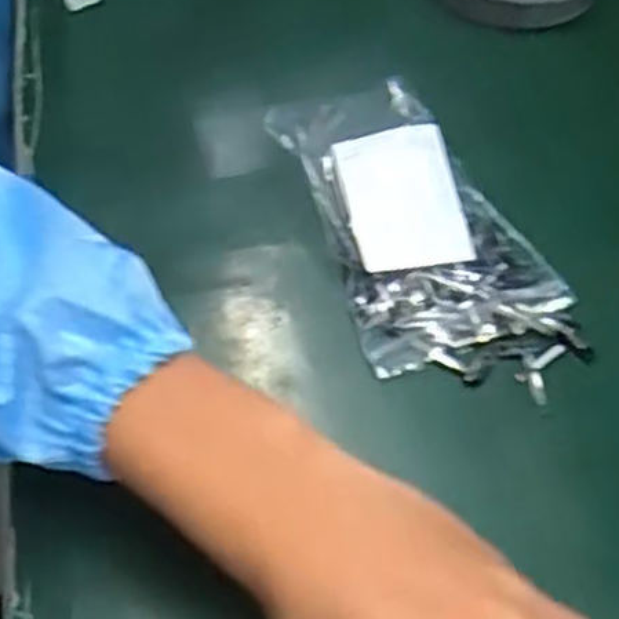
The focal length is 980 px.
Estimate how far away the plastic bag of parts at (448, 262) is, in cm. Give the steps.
Opposite edges: (397, 78), (536, 401)
True size ≈ 15.8 cm
Size in the image = √((536 - 397)² + (401 - 78)²) = 352 px
Distance from the camera = focal length × true size / size in the image = 980 × 15.8 / 352 = 44.0 cm
